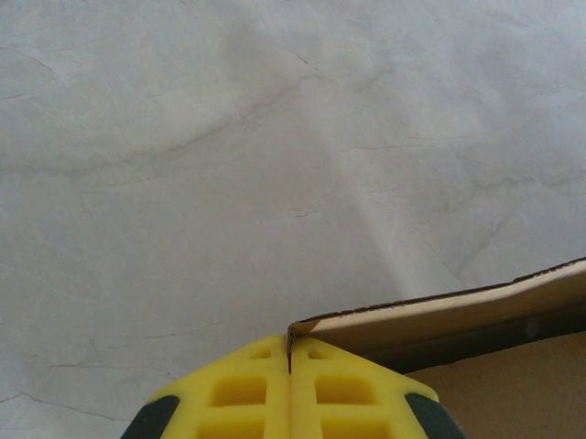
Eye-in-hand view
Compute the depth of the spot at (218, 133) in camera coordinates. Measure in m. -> 0.230 m
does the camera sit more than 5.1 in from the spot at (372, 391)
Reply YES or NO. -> NO
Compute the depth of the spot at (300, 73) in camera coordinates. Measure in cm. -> 25.3 cm
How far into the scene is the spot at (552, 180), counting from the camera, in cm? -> 27.8 cm
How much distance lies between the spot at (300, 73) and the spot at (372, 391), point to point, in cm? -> 23.1 cm
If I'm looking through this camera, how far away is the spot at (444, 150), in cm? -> 26.3 cm
